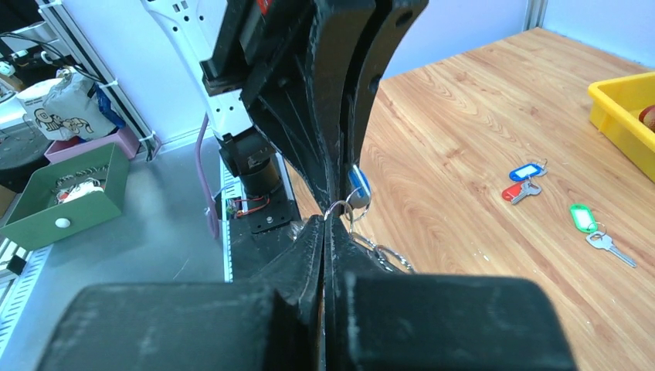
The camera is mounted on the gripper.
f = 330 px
[request] Stitching this image onto the left end of a panorama, would the green-tagged key at x=581, y=212 sit nearer the stitch line than the far edge?
[reply] Yes
[request] If you ran np.fliplr on the photo, which side would the red-tagged key at x=512, y=191 appear on, right or left?
[reply] Left
